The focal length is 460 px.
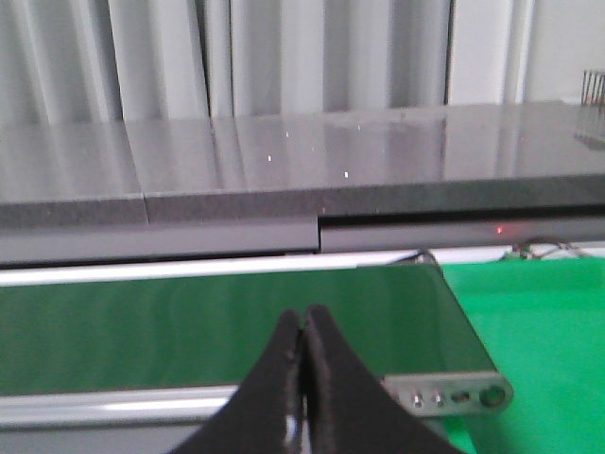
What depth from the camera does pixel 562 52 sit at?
1094 mm

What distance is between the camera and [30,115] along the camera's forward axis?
1257 millimetres

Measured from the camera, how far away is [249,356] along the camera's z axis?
12.79 inches

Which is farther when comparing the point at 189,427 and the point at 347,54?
the point at 347,54

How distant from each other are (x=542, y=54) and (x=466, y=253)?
73.5cm

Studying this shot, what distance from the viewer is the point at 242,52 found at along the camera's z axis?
114.9cm

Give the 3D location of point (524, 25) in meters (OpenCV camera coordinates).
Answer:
(0.509, -0.433, 1.066)

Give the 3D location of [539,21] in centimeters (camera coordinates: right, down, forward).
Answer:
(54.5, -44.3, 106.9)

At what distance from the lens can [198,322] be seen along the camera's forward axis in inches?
14.51

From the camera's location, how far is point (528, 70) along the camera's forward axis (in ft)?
3.630

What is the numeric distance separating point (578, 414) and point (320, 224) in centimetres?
35.8

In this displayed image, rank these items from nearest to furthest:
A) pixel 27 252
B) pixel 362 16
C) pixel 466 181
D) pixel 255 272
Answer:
pixel 255 272
pixel 466 181
pixel 27 252
pixel 362 16

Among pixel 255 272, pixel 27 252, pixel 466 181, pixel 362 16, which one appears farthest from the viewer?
pixel 362 16

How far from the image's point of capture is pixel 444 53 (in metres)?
1.128

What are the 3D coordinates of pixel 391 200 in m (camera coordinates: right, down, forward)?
(0.117, -0.020, 0.591)

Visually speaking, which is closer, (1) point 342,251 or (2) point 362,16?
(1) point 342,251

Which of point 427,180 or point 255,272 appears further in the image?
point 427,180

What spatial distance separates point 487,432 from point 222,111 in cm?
102.9

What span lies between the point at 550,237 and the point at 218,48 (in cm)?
87.0

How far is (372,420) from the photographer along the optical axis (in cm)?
6.8

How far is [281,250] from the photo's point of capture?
637mm

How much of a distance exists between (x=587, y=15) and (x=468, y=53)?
0.883ft

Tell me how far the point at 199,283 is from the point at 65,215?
0.928ft
